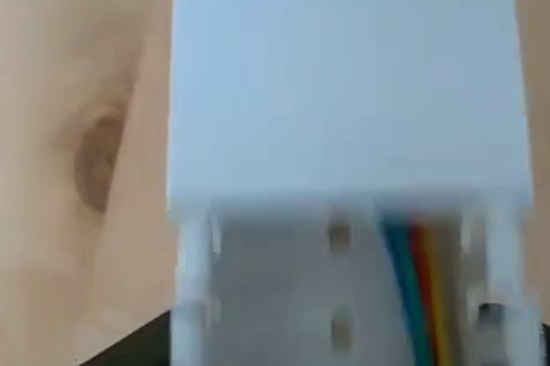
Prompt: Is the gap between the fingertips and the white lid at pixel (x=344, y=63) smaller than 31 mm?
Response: no

